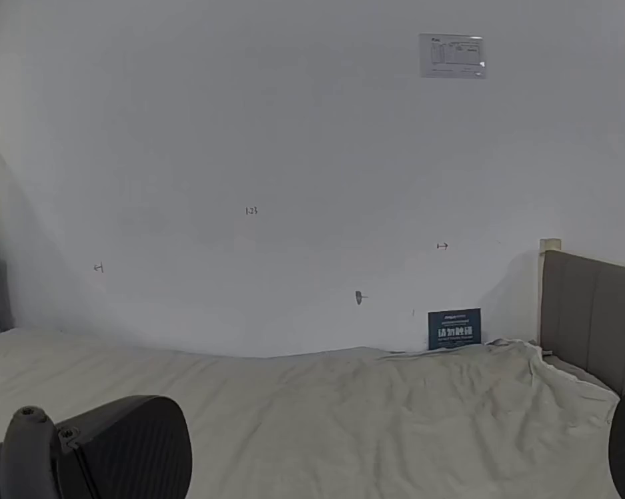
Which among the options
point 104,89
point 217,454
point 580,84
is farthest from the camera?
point 104,89

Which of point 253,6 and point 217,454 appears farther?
point 253,6

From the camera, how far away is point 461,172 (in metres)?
1.117

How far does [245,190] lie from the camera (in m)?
1.224

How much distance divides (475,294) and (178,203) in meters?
1.039

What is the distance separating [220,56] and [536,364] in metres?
1.365

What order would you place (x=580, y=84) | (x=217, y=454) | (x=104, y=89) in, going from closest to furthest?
(x=217, y=454) → (x=580, y=84) → (x=104, y=89)

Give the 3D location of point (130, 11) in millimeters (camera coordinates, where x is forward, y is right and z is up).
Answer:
(1227, -785, 892)

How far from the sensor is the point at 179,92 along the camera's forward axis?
48.24 inches

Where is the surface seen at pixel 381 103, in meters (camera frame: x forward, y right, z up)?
(1.132, 0.209, 0.465)

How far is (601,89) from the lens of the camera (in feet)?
3.261

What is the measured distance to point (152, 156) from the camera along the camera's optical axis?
4.141 ft

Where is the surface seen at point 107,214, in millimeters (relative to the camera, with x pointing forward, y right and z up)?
(1313, -777, 107)

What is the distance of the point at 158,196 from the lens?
127.2cm

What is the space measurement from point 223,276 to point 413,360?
2.165 ft

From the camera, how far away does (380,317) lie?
1199mm

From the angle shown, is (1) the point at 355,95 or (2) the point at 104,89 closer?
(1) the point at 355,95

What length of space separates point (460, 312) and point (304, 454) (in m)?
0.733

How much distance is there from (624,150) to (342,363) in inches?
48.72

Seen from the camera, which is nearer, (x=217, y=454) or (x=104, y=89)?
(x=217, y=454)

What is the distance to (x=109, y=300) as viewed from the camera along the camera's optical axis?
1.343m

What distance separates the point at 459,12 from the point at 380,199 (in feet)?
2.360

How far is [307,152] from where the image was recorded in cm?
118.2
